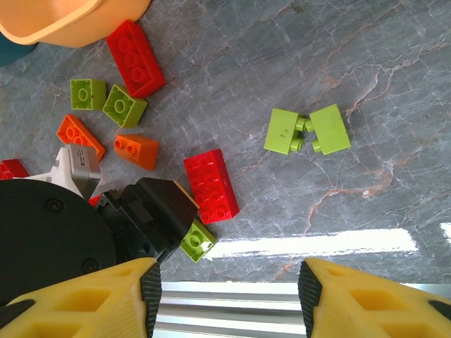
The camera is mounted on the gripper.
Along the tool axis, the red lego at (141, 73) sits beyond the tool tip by 19.8 cm.
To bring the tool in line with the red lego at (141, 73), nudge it left.
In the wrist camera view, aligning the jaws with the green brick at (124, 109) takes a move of 10.2 cm to the left and 0.5 cm up.
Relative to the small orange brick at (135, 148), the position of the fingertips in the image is lower.
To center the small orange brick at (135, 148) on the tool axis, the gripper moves 8.9 cm to the left and 2.6 cm down.
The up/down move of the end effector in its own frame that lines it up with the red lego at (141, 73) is 3.9 cm up.
